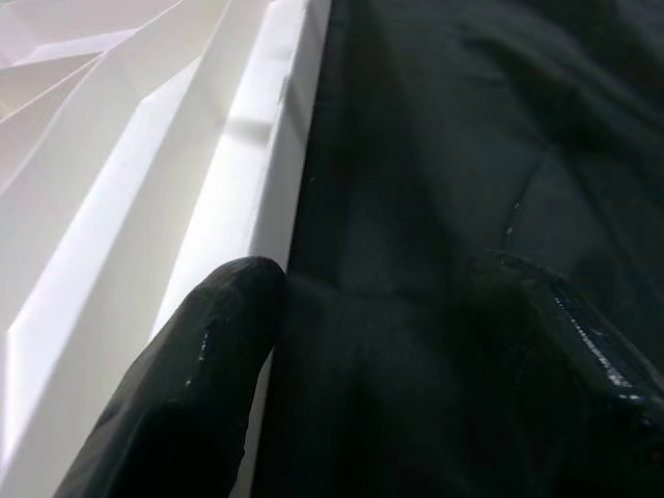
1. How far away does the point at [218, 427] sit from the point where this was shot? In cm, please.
~6.2 centimeters
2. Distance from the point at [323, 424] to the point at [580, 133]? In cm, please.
~15.6 centimeters
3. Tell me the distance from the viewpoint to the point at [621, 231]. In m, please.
~0.140 meters
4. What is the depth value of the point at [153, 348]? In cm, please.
~6.4 centimeters
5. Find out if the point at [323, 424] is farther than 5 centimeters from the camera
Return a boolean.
true
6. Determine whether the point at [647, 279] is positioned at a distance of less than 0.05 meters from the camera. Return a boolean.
false
